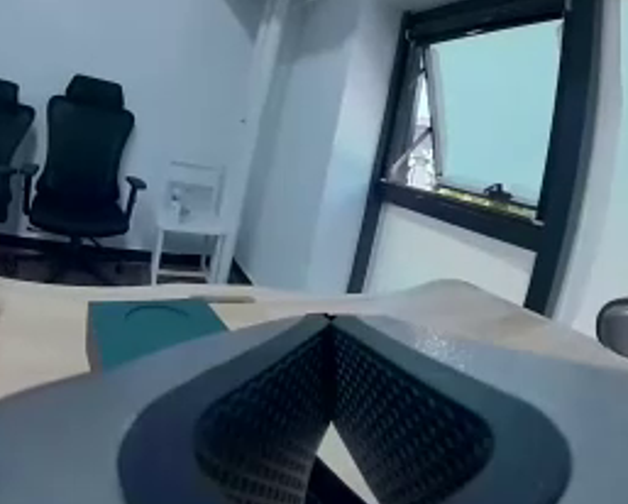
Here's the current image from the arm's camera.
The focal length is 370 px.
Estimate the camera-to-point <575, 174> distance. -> Along the camera's viewing axis, point <575, 174> is 95 cm out.
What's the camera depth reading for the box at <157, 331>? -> Along the camera's viewing axis, the box at <157, 331> is 41 cm out.
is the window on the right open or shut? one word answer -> open
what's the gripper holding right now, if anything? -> it doesn't seem to be holding anything.
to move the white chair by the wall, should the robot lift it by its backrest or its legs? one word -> backrest
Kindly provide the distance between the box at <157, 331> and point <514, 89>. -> The distance from the box at <157, 331> to point <514, 89> is 155 cm.
